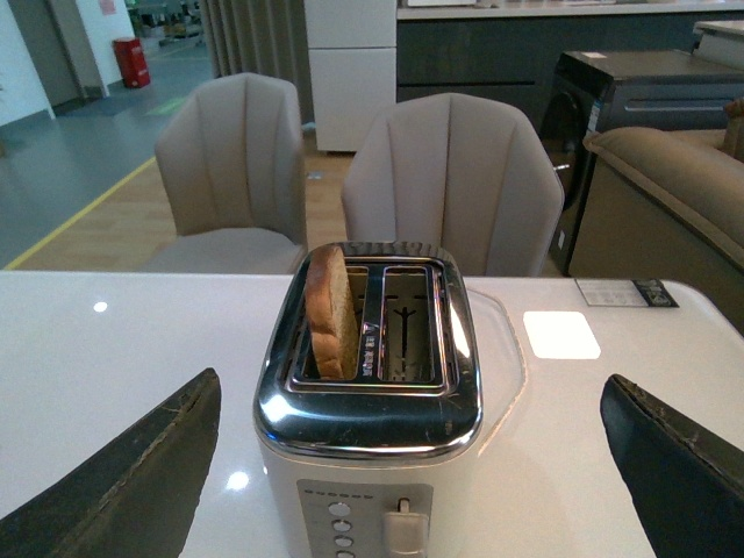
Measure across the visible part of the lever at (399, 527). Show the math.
Real span ≈ 3.0 cm
Edge pixels: (383, 527), (428, 527)
Span in pixels = 428 − 383 = 45 px
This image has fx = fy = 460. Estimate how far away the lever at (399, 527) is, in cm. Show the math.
Depth = focal length × real span ÷ span in pixels = 460 × 3.0 ÷ 45 = 30.7 cm
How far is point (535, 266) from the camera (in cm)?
108.7
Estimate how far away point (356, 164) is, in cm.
104.5
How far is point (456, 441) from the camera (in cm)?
27.1
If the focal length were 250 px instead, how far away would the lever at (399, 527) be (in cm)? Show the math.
Depth = focal length × real span ÷ span in pixels = 250 × 3.0 ÷ 45 = 16.7 cm
